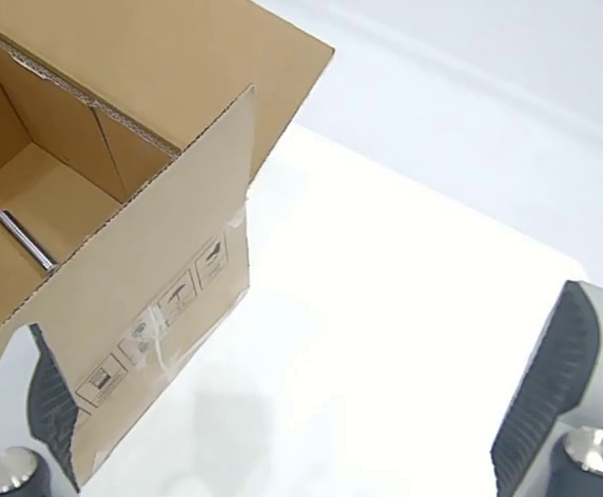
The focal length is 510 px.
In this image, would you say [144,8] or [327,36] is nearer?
[144,8]

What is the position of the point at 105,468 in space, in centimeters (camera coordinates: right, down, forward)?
(-16.9, 19.3, 43.3)

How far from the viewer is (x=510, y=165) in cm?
142.0

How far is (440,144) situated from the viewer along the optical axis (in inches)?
56.56

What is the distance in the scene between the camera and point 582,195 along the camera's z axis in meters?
1.392

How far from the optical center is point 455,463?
0.449m

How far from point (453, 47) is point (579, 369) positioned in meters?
1.727

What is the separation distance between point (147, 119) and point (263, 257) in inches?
7.50

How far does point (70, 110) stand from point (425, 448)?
43.4 centimetres

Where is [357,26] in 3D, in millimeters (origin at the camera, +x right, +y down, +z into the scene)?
(174, -694, 1639)

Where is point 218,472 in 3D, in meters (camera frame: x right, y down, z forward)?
(-0.073, 0.199, 0.436)

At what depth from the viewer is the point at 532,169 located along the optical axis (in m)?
1.421

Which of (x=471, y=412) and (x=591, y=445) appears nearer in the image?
(x=591, y=445)

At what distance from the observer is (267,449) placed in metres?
0.446

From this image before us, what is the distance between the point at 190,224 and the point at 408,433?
0.290 m

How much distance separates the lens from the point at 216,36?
0.384m

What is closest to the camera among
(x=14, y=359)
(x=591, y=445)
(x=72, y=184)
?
(x=591, y=445)

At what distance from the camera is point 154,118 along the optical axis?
0.391m

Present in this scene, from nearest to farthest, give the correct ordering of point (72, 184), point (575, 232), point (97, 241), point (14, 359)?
1. point (14, 359)
2. point (97, 241)
3. point (72, 184)
4. point (575, 232)

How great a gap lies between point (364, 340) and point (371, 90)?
116.8cm

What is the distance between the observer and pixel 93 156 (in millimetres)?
493

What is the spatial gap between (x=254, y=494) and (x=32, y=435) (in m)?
0.389
